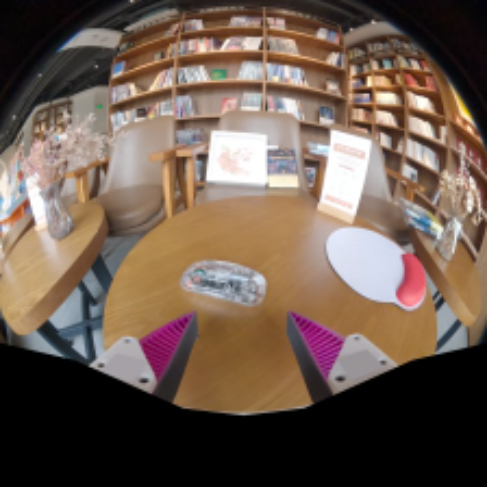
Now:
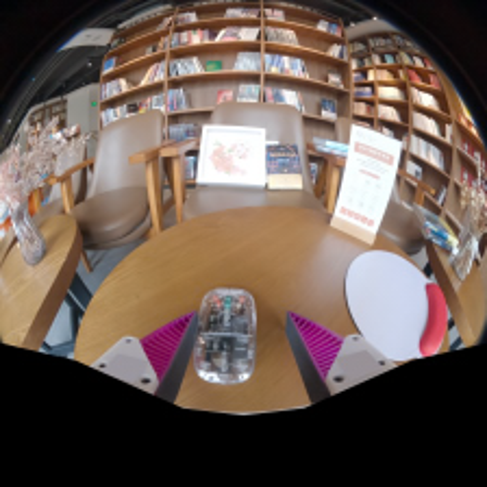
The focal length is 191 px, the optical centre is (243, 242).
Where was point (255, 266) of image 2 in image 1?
[257, 231]
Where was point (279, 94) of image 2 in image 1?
[280, 103]
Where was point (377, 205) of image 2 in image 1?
[353, 191]
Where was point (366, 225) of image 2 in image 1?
[346, 208]
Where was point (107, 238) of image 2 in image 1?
[126, 225]
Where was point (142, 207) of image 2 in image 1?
[157, 200]
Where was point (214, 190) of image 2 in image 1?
[221, 187]
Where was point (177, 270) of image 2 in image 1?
[199, 233]
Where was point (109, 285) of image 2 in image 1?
[144, 244]
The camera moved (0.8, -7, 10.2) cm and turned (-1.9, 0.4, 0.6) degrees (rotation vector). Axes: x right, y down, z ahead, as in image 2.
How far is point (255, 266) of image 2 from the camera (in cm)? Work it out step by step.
In image 1: (257, 231)
Lens distortion: small
Without the rotation = (257, 231) rotated by (1.9, -0.4, -0.6) degrees = (256, 224)
Disparity in y = 224 − 266 = -42 px
Pixels from centre = 224 − 242 = -18 px
Depth = (focal length × move down − pixels from centre × move ahead) ÷ disparity = (191 × (-7) − (-18) × 10.2) ÷ (-42) = (-1337 − (-183.6)) ÷ (-42) = -1153.4 ÷ (-42) = 27.5 cm
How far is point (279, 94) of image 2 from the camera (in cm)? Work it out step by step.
In image 1: (280, 103)
Lens distortion: too large to triangulate
Depth by eye ≈ 129.9 cm
